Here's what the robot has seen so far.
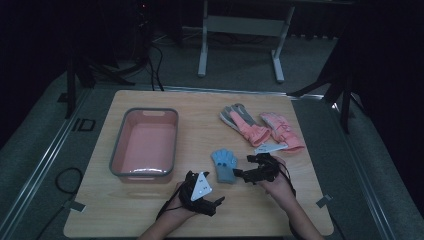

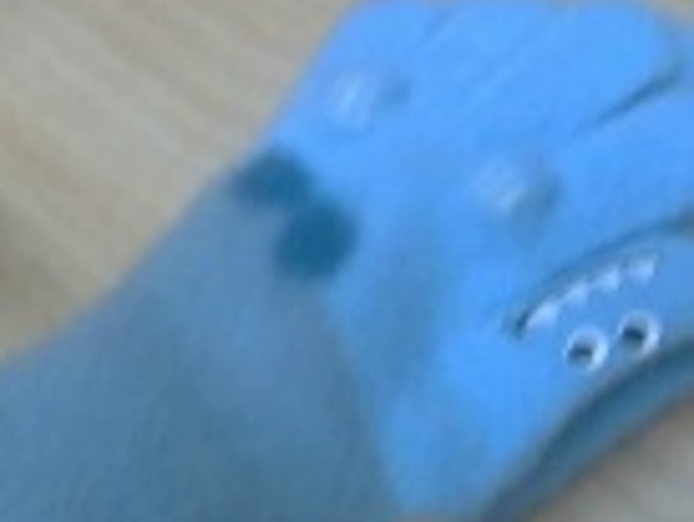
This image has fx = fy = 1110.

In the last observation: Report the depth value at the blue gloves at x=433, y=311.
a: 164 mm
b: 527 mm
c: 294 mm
a
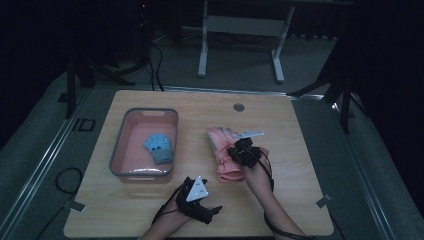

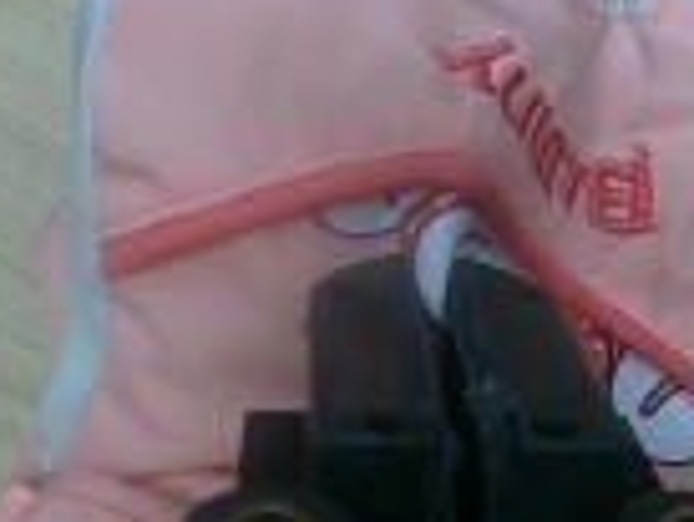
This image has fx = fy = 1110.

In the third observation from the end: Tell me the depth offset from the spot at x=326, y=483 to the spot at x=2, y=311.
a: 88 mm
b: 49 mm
b
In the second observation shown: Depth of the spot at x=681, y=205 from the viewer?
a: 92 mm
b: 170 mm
b
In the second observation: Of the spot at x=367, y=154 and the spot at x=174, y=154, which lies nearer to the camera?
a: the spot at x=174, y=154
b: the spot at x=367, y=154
b
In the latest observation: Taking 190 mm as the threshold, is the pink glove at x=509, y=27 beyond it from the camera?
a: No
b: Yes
a
